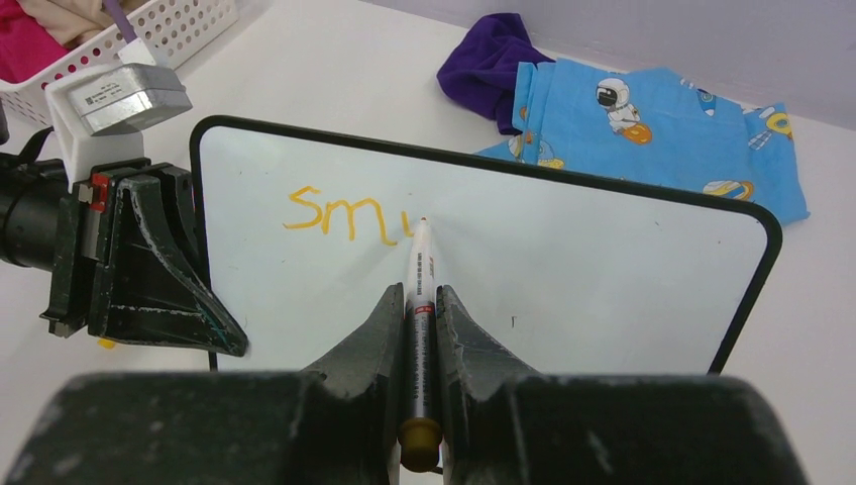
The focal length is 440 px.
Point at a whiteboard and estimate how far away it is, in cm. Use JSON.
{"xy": [605, 270], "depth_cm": 22.4}
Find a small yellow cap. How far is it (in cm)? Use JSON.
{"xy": [420, 433], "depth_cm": 8.8}
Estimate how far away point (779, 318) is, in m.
0.381
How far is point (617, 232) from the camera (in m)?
0.216
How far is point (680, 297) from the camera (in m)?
0.223
